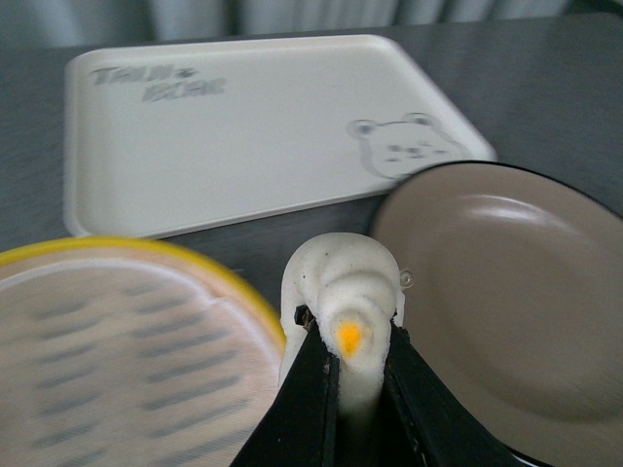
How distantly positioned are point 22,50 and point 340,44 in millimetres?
373

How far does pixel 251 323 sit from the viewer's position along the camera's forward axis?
20.2 cm

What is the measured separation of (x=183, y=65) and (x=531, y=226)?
39.4cm

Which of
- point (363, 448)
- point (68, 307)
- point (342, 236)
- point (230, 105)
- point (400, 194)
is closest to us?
point (363, 448)

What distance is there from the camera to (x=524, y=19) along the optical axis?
2.125 feet

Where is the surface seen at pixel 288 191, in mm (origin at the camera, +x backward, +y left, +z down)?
(-328, 19, -41)

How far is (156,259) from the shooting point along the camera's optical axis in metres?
0.210

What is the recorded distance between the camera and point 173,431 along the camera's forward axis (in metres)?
0.185

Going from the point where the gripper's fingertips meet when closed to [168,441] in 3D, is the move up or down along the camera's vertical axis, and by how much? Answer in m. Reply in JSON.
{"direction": "down", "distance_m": 0.074}

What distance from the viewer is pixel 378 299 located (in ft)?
0.266

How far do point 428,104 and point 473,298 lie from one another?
268 mm

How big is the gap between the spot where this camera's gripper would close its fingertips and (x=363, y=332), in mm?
27

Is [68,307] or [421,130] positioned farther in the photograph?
[421,130]

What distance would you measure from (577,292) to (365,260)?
25.7 centimetres

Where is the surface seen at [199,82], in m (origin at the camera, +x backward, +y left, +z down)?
(-0.426, 0.123, -0.173)

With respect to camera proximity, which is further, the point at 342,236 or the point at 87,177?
the point at 87,177

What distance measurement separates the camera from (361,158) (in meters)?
0.371

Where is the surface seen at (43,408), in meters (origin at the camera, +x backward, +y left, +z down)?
(-0.184, 0.128, 0.081)

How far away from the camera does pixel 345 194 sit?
1.097 ft

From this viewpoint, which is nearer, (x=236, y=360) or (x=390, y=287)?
(x=390, y=287)

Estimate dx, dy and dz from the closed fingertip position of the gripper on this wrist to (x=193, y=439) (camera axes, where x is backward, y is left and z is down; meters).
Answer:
(-0.083, 0.065, 0.074)

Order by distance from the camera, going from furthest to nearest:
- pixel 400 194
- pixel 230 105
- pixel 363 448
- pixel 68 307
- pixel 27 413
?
1. pixel 230 105
2. pixel 400 194
3. pixel 68 307
4. pixel 27 413
5. pixel 363 448

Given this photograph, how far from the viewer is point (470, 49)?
55.5 cm

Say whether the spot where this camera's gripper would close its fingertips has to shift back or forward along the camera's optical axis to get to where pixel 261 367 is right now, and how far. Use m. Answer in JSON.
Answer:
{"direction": "forward", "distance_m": 0.100}

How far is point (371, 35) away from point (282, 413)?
21.93 inches

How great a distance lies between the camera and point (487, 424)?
20.0 cm

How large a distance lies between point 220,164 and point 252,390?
20.5 centimetres
